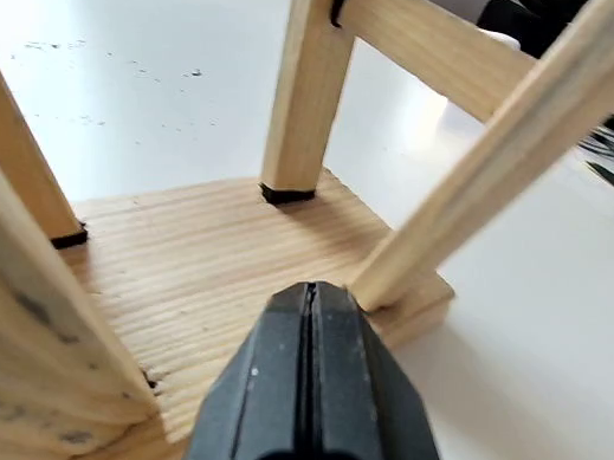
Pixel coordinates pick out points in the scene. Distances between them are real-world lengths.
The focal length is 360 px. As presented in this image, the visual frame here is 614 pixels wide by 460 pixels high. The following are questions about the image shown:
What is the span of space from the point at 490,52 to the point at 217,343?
146 millimetres

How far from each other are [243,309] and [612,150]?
66.8 cm

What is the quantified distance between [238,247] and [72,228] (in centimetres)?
7.4

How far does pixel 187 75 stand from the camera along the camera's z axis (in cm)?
39.4

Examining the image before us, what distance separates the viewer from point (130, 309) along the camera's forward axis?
0.149 meters

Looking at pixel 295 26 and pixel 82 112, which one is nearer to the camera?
pixel 295 26

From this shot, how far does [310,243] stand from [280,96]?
7.9cm

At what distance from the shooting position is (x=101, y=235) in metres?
0.177

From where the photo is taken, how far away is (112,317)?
146 mm

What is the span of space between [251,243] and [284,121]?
6.8 centimetres

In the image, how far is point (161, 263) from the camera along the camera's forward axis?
0.170 m

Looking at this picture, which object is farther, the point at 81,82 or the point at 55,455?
the point at 81,82

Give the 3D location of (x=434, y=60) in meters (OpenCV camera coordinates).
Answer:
(0.049, -0.064, 0.143)

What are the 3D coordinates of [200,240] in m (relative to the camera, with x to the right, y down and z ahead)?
(-0.054, 0.006, 0.186)

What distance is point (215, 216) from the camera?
0.663 feet

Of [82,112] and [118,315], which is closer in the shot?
[118,315]

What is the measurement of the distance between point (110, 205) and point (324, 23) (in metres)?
0.139

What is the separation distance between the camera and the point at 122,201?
198 millimetres

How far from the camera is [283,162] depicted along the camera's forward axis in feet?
0.702

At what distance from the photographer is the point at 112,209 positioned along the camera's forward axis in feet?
0.629

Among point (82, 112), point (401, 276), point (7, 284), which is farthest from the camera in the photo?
point (82, 112)

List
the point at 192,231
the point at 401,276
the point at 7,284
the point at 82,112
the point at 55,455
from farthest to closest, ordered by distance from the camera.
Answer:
the point at 82,112
the point at 192,231
the point at 401,276
the point at 55,455
the point at 7,284

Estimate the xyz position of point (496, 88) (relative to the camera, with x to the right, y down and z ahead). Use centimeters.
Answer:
(6.5, -4.8, 12.6)
